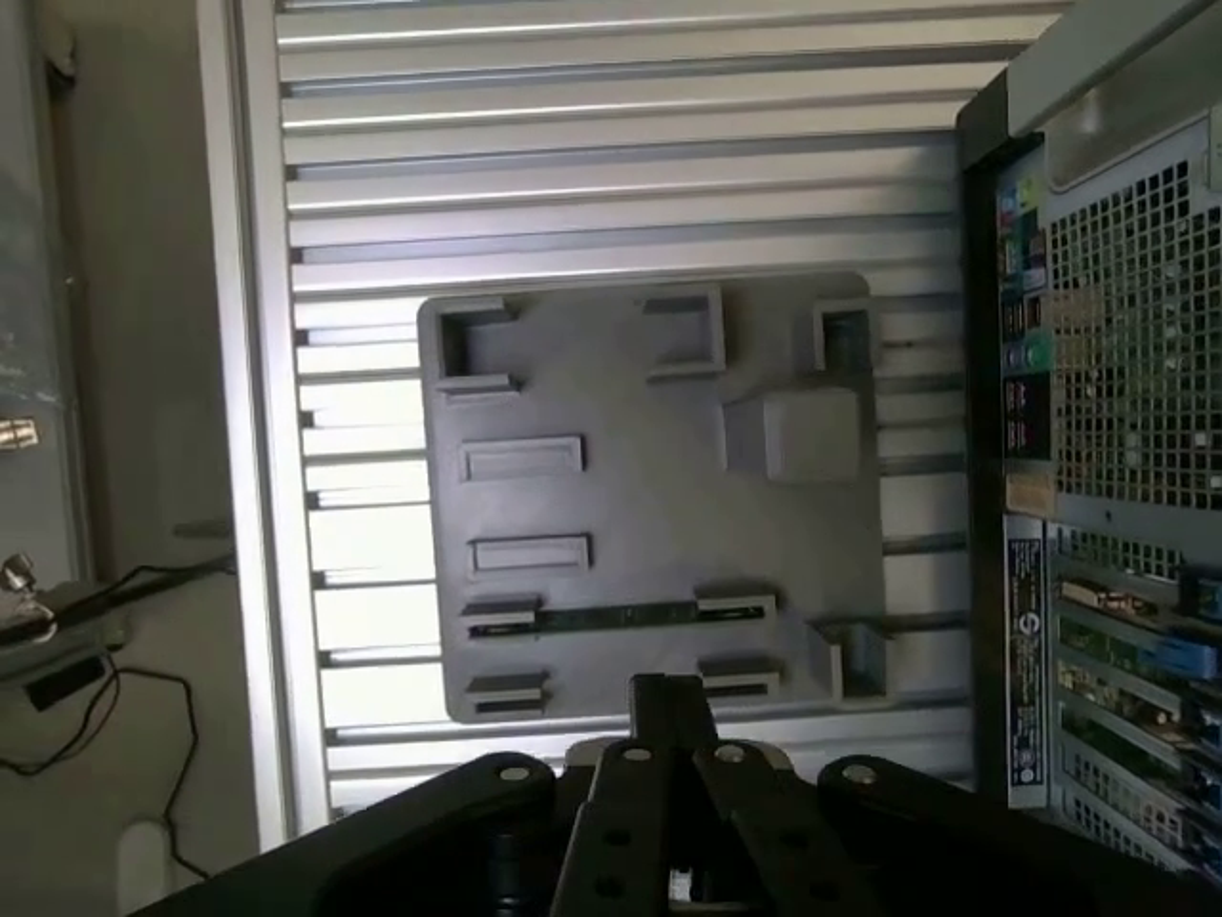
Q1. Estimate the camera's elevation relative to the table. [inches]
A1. 14.6 in.

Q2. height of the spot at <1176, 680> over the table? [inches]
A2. 4.7 in.

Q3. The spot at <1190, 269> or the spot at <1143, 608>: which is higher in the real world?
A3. The spot at <1190, 269>.

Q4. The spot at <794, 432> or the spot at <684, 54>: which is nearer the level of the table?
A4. The spot at <684, 54>.

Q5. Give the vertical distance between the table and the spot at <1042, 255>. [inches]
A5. 2.1 in.

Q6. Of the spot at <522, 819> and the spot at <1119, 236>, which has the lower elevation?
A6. The spot at <1119, 236>.

